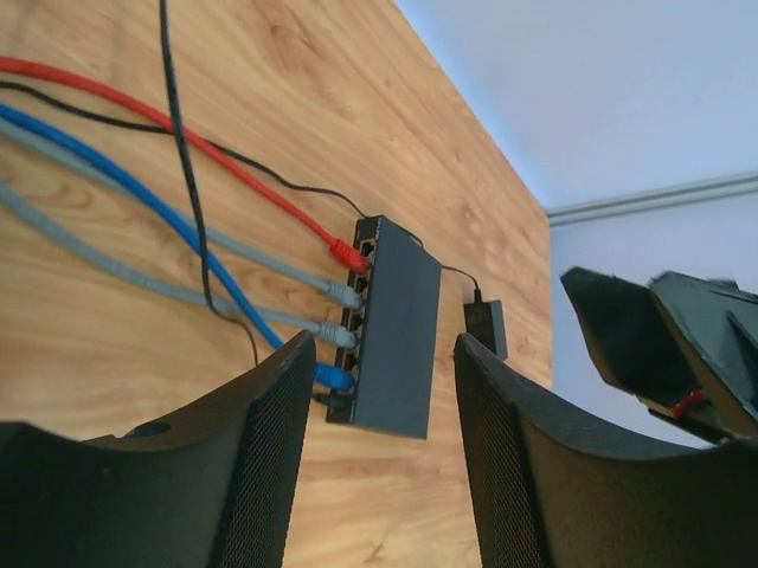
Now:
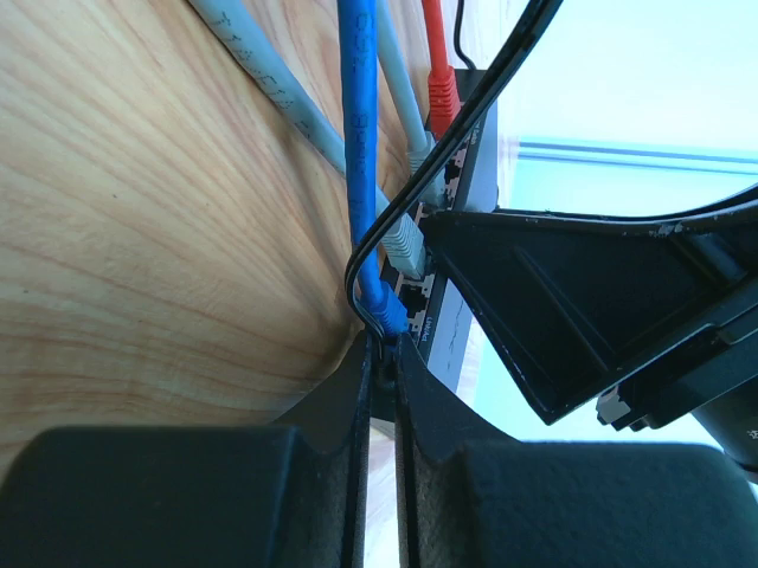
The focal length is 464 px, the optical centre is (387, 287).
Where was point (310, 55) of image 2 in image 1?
[257, 288]
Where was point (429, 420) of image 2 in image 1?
on the gripper
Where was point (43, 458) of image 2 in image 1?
on the gripper
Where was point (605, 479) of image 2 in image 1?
on the gripper
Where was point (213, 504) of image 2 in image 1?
on the gripper
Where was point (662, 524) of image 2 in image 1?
on the gripper
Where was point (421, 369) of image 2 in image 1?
on the gripper
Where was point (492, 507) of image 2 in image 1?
on the gripper
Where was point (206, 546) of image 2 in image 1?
on the gripper
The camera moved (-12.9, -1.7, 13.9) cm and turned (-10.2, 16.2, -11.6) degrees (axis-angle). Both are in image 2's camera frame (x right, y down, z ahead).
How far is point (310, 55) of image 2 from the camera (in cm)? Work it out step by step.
Same point in image 1: (257, 288)
Lens distortion: small
Corrected for the turn = (257, 288) rotated by (10.2, -16.2, 11.6) degrees = (106, 154)
Disparity in x = 106 - 310 = -204 px
Pixels from centre = 106 - 387 = -281 px
Depth = (focal length * move right - pixels from centre * move ahead) / disparity = (464 * (-12.9) - (-281) * 13.9) / (-204) = (-5985.6 - (-3905.9)) / (-204) = -2079.7 / (-204) = 10.2 cm
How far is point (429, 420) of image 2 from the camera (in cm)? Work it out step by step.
Same point in image 1: it moves with the camera, so can't triangulate
Estimated depth ≈ 8.3 cm
